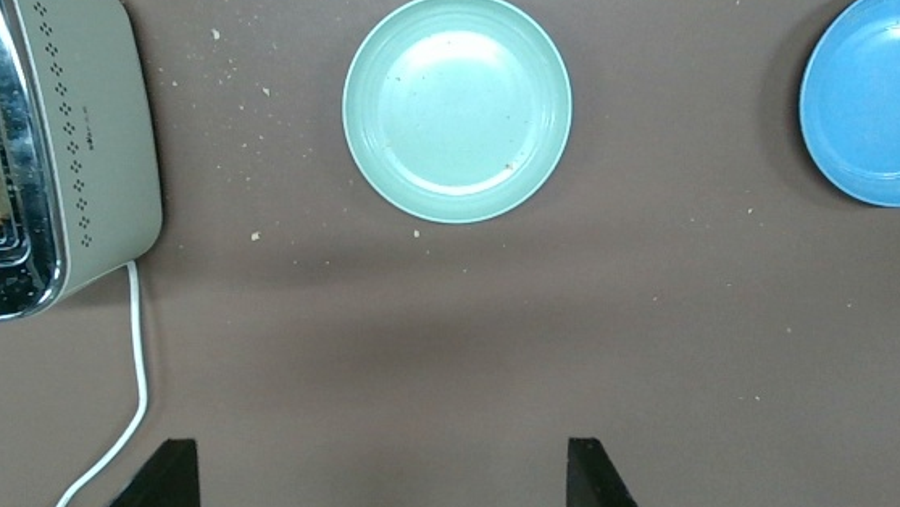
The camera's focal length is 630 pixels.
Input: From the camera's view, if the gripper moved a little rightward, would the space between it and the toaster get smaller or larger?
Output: larger
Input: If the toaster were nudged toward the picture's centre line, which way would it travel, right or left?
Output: right
